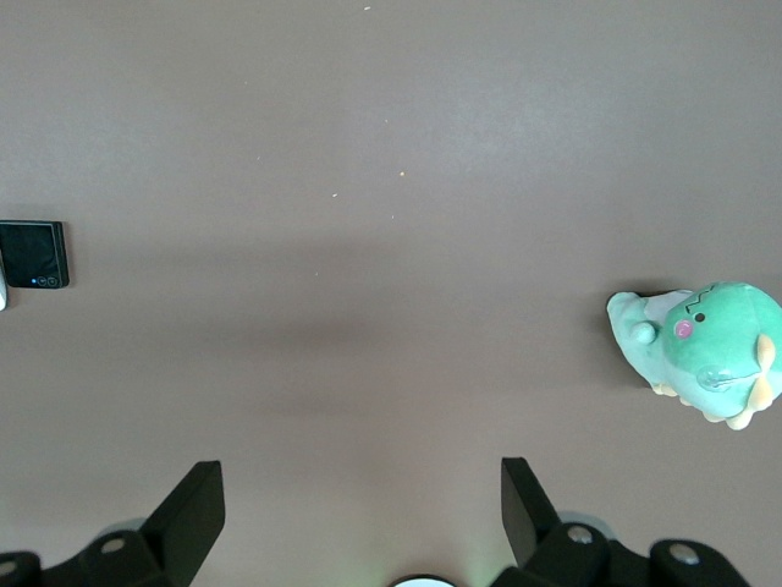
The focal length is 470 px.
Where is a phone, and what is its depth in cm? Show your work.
Position in the image: (33, 254)
Edges: (34, 221), (34, 287)
Span in pixels = 287 - 221 = 66 px
True span ≈ 8.3 cm
Distance from the camera = focal length × true span / span in pixels = 470 × 8.3 / 66 = 59.1 cm
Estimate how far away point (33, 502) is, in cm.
68.0
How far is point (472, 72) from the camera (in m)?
0.520
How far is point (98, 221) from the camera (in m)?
0.579
